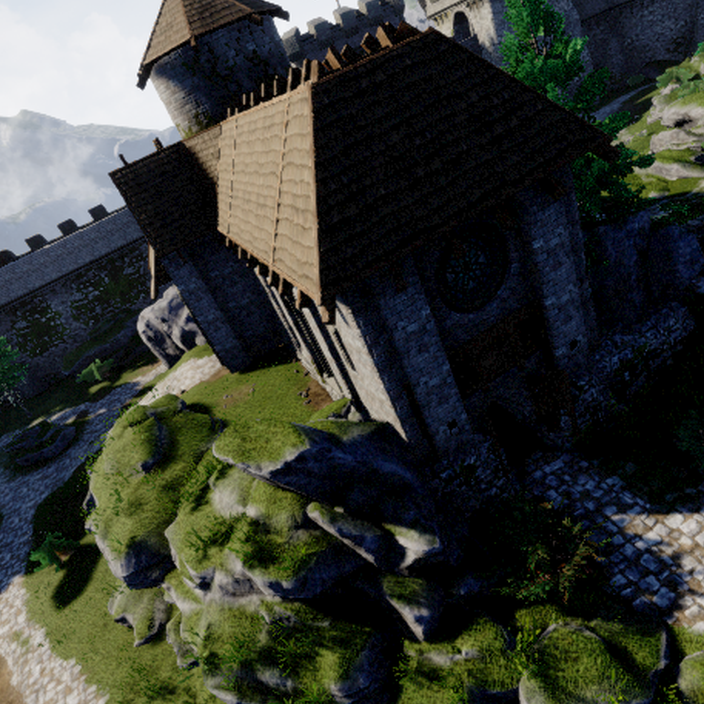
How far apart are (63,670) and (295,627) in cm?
1153

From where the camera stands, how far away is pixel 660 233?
13074mm

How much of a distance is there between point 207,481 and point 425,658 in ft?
26.0

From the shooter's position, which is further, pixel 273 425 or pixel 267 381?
pixel 267 381

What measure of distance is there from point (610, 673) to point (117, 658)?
1543cm

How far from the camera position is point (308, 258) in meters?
9.58

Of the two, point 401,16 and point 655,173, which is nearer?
point 655,173

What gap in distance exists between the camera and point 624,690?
8.82 meters

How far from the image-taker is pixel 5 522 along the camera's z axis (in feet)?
88.2

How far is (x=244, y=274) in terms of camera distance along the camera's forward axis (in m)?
20.8

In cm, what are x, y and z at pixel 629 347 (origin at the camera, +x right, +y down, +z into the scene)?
(743, -12, 1314)

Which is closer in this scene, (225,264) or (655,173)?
(225,264)

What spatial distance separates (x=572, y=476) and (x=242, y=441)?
844 centimetres

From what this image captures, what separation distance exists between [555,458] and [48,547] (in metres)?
21.5

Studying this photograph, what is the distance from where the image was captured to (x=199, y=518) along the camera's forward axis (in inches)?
531

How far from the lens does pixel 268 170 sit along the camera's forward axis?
486 inches

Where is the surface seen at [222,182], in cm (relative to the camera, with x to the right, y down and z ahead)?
(-478, -624, 1826)

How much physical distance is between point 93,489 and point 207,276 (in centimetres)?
904

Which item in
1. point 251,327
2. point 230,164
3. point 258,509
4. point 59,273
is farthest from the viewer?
point 59,273

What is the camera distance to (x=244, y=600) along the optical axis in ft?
39.0

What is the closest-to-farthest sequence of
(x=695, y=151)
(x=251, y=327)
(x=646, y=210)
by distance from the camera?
(x=646, y=210) < (x=251, y=327) < (x=695, y=151)

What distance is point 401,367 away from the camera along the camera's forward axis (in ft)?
35.4

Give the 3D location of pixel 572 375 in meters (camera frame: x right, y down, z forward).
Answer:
(5.73, 0.60, 12.78)
